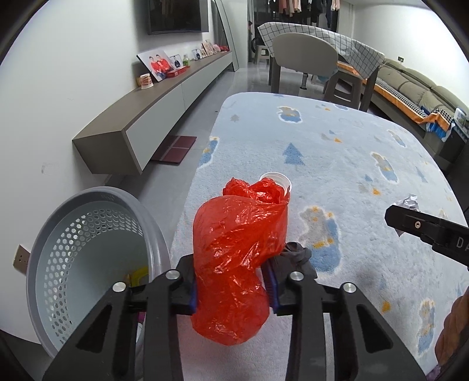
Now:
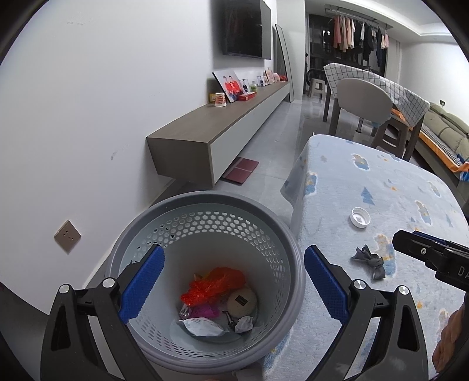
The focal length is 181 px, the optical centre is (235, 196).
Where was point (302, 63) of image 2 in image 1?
[245, 32]
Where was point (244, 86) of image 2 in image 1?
[175, 62]
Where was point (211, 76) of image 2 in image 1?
[136, 60]
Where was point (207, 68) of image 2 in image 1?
[131, 52]
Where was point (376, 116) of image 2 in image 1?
[320, 69]
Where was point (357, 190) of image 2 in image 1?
[278, 148]
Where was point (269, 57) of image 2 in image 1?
[206, 30]
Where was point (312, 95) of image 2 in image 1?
[259, 62]
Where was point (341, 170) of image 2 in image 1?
[257, 127]
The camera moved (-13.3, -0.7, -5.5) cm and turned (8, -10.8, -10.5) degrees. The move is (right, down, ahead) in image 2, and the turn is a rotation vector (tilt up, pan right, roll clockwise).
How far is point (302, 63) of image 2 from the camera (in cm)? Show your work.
In image 1: (245, 32)
Lens distortion: too large to triangulate
Depth by eye ~ 246.8 cm
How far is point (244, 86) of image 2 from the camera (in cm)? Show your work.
In image 1: (175, 62)
Lens distortion: too large to triangulate
Depth by eye ~ 127.8 cm
